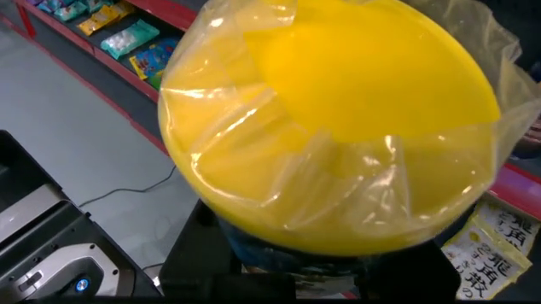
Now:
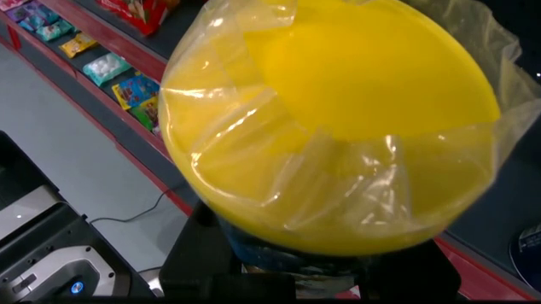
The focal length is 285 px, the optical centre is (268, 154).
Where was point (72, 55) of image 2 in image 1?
[89, 33]
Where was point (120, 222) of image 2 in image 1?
[136, 192]
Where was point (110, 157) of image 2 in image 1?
[124, 134]
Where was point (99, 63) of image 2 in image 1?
[115, 39]
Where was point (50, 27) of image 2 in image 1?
[67, 8]
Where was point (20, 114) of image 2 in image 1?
[38, 97]
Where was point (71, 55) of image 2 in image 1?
[88, 33]
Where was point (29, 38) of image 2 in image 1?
[47, 20]
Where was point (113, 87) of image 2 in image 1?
[131, 59]
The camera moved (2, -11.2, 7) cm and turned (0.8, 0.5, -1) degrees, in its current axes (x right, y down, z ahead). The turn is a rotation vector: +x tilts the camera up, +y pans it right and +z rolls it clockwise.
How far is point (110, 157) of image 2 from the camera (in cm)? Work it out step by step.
Match in image 1: (124, 134)
Lens distortion: small
With the camera's turn undone = (124, 134) rotated by (-0.8, -0.5, 1) degrees = (121, 135)
Disparity in y = 135 − 157 = -22 px
Pixels from centre = 135 − 154 = -19 px
Depth = (focal length × move down − pixels from centre × move ahead) ÷ disparity = (285 × (-11.2) − (-19) × 7) ÷ (-22) = (-3192 − (-133)) ÷ (-22) = -3059 ÷ (-22) = 139.0 cm
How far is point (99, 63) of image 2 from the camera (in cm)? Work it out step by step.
Match in image 1: (115, 39)
Lens distortion: small
With the camera's turn undone = (115, 39) rotated by (-0.8, -0.5, 1) degrees = (115, 40)
Disparity in y = 40 − 63 = -23 px
Pixels from centre = 40 − 154 = -114 px
Depth = (focal length × move down − pixels from centre × move ahead) ÷ disparity = (285 × (-11.2) − (-114) × 7) ÷ (-23) = (-3192 − (-798)) ÷ (-23) = -2394 ÷ (-23) = 104.1 cm
